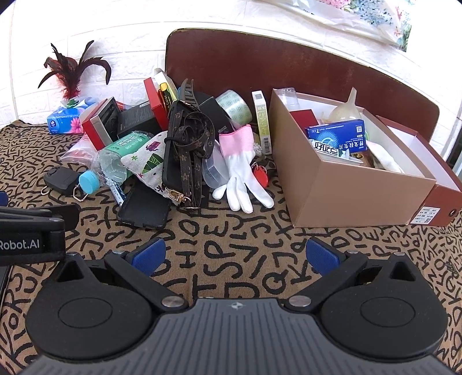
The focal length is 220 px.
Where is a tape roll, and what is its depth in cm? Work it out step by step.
Position in the image: (235, 107)
Endpoints: (227, 114), (244, 100)
Size in the image = √((244 - 227)² + (114 - 100)²) = 22 px
Actual size ≈ 4.6 cm
Distance from the camera = focal length · actual size / size in the image = 220 · 4.6 / 22 = 46.0 cm
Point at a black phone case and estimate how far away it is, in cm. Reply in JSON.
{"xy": [144, 209], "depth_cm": 28.0}
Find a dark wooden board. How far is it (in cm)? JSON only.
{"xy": [289, 63], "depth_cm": 44.0}
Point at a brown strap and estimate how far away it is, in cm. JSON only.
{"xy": [188, 138], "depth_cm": 30.7}
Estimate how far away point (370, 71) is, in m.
0.43
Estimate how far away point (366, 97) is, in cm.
47.2
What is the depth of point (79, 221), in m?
0.25
